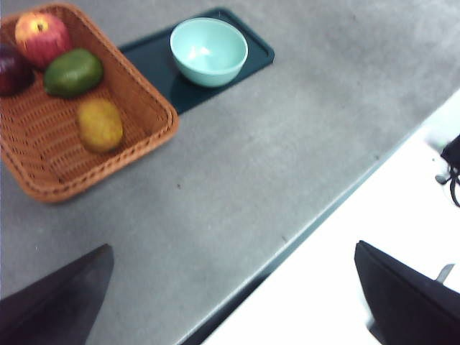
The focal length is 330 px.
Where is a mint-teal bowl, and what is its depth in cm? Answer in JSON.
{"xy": [209, 52], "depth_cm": 56.7}
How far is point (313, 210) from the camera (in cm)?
46.2
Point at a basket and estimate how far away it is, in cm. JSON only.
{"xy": [43, 144], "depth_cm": 43.3}
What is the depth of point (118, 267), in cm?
38.2
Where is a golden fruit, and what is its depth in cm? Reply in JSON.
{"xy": [99, 125], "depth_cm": 40.8}
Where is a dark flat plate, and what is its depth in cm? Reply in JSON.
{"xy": [254, 49], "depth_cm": 60.4}
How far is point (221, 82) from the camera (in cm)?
51.9
